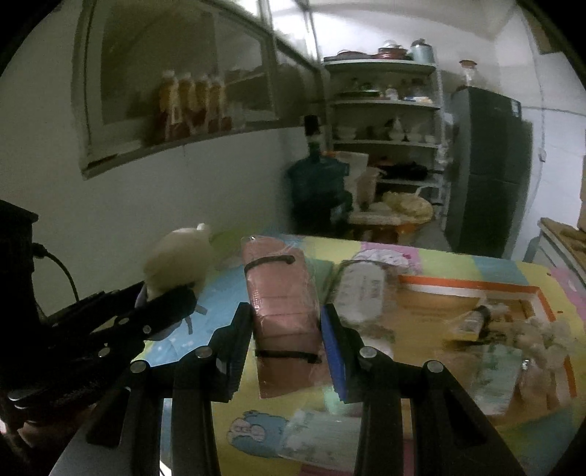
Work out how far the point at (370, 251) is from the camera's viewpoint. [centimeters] Approx. 43.0 cm
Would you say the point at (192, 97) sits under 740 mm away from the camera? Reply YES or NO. YES
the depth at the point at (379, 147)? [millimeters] Approx. 1804 mm
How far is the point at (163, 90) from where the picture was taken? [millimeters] Approx. 351 mm
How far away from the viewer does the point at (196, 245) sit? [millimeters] Approx. 124 mm
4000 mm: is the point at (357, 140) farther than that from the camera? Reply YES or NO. NO
